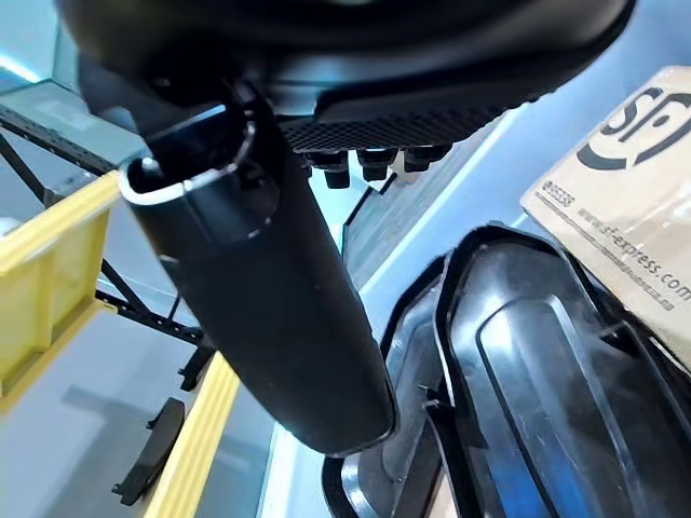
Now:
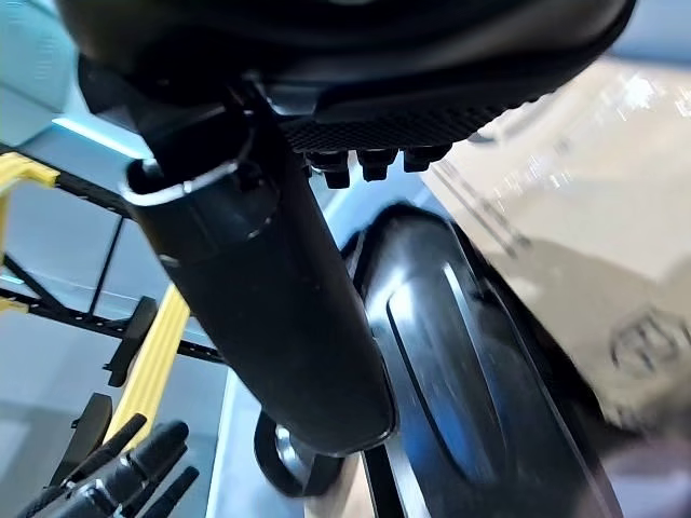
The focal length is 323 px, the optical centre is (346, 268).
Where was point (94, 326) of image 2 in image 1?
[172, 331]
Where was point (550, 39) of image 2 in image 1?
on the gripper
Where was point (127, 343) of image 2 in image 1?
[200, 351]
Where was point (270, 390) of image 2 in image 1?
on the gripper
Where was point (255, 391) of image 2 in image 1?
on the gripper
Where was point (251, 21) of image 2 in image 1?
on the gripper
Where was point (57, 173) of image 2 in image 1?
hidden
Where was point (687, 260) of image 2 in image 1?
out of view
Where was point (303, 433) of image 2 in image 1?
on the gripper
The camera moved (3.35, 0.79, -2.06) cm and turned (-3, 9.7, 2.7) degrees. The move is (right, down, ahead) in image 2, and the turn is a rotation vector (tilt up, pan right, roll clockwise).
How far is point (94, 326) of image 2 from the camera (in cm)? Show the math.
Match in image 1: (172, 331)
Lens distortion: small
Corrected for the turn = (172, 331) rotated by (3, -9.7, -2.7) degrees = (99, 330)
Shift in x = 99 − 94 = 5 px, too small to triangulate
Depth by eye ≈ 96.7 cm
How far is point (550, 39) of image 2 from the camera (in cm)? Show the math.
Match in image 1: it moves with the camera, so can't triangulate
Depth by eye ≈ 4.4 cm
